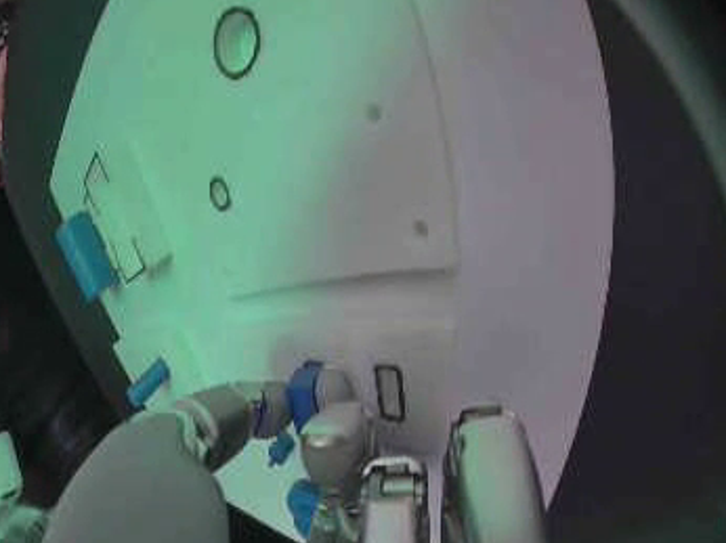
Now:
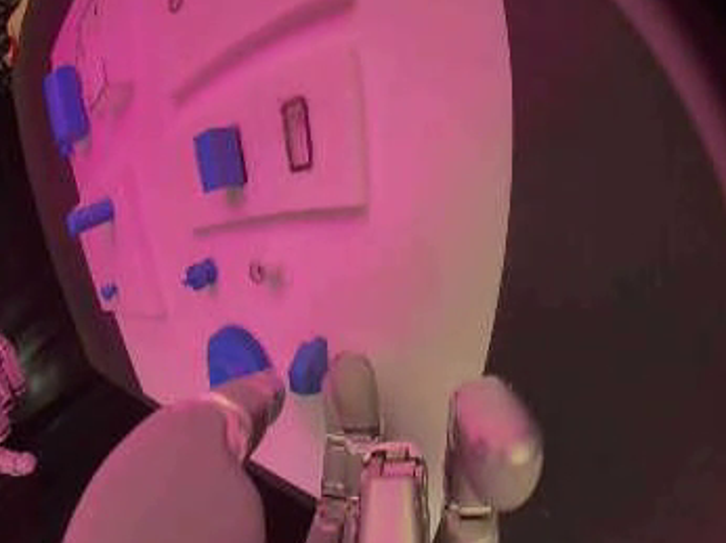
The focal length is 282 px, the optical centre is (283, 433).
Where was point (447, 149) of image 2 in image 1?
[525, 417]
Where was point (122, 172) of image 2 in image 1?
[171, 336]
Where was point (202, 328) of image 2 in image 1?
[278, 473]
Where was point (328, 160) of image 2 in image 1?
[420, 415]
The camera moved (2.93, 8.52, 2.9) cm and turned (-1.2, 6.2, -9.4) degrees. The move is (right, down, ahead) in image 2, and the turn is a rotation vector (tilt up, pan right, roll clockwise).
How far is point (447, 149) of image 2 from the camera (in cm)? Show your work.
Same point in image 1: (525, 417)
Lens distortion: too large to triangulate
Estimated depth ≈ 6.8 cm
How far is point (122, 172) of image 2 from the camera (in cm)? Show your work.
Same point in image 1: (171, 336)
Lens distortion: too large to triangulate
Estimated depth ≈ 16.7 cm
